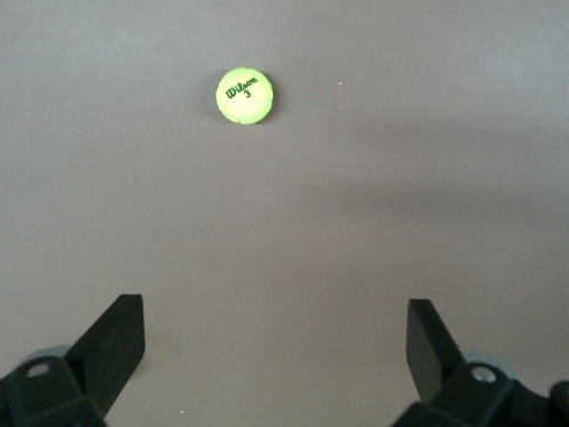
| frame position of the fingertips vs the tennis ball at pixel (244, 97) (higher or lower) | lower |
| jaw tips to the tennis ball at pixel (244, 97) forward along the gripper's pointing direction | 373 millimetres |
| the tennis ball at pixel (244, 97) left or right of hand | left |
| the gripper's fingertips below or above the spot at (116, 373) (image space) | above |
